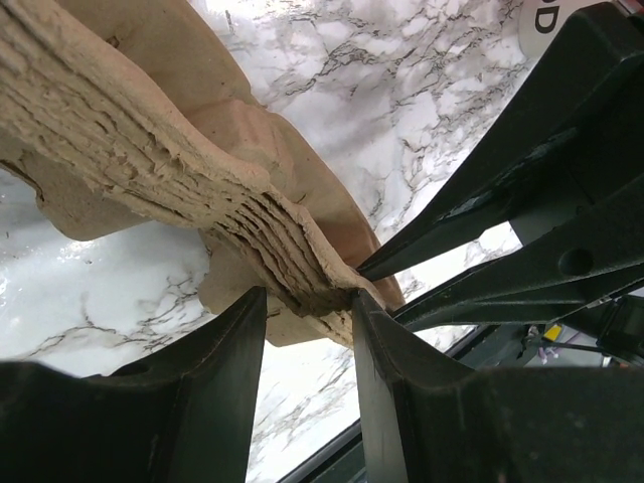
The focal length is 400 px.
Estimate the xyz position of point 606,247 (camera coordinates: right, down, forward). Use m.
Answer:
(0.079, 0.000, 0.109)

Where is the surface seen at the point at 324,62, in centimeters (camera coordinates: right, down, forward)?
(0.0, -10.4, 22.2)

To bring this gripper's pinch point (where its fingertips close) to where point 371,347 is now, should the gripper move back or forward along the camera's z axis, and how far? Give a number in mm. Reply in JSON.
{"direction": "back", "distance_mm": 61}

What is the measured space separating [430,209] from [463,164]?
2.0 cm

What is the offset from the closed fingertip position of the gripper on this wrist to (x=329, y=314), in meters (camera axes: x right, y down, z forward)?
(0.008, 0.007, 0.001)

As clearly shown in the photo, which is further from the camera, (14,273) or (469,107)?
(469,107)

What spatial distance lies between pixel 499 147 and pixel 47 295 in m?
0.197

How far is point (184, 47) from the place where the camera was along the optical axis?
154 mm

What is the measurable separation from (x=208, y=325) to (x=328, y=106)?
6.71 inches

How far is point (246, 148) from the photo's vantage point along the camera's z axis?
136 mm

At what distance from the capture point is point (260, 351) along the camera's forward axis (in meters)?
0.129

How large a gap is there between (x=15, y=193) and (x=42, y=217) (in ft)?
0.044

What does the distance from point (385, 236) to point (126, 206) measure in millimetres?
213

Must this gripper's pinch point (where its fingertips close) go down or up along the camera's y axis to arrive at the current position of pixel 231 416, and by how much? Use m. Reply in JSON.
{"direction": "down", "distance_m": 0.021}

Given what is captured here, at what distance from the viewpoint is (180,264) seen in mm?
210

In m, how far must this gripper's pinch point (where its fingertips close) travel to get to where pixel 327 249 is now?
0.021

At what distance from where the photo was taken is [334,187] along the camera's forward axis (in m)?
0.214

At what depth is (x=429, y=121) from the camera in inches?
11.47

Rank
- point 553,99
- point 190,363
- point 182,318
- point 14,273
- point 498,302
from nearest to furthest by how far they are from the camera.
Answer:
1. point 190,363
2. point 553,99
3. point 498,302
4. point 14,273
5. point 182,318

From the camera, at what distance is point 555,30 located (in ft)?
0.973

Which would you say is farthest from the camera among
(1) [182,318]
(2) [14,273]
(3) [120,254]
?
(1) [182,318]

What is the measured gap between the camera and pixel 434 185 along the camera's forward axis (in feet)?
1.053

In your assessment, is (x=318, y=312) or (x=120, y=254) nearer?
(x=318, y=312)

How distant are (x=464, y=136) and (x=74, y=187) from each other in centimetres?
28.9

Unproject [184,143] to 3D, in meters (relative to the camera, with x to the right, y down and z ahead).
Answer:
(-0.037, -0.027, 0.105)

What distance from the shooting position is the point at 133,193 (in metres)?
0.113

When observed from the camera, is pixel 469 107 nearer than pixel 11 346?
No
